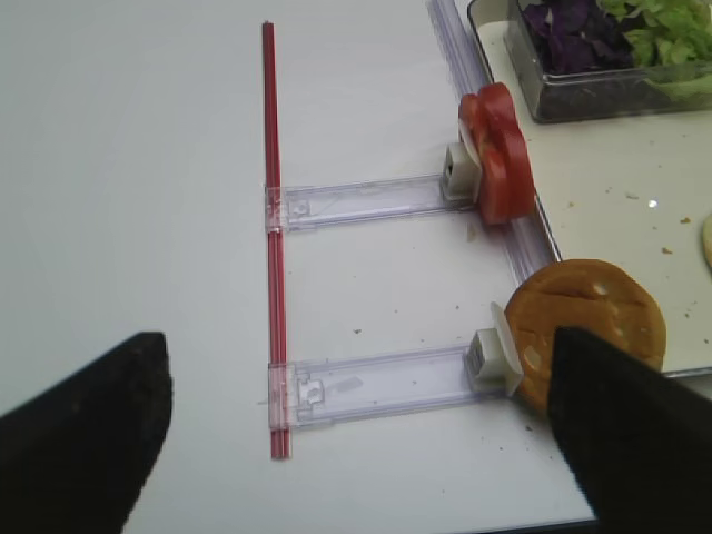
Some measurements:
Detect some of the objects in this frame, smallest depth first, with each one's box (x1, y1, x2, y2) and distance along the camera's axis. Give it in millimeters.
brown round patty: [505, 259, 666, 413], 291 mm
red strip: [263, 22, 291, 459], 316 mm
clear plastic rail: [269, 346, 506, 429], 330 mm
white plastic block: [442, 142, 482, 202], 372 mm
white tray: [478, 21, 712, 373], 397 mm
clear plastic rail: [266, 174, 474, 231], 405 mm
clear plastic container: [505, 0, 712, 123], 416 mm
purple lettuce: [523, 0, 633, 75], 459 mm

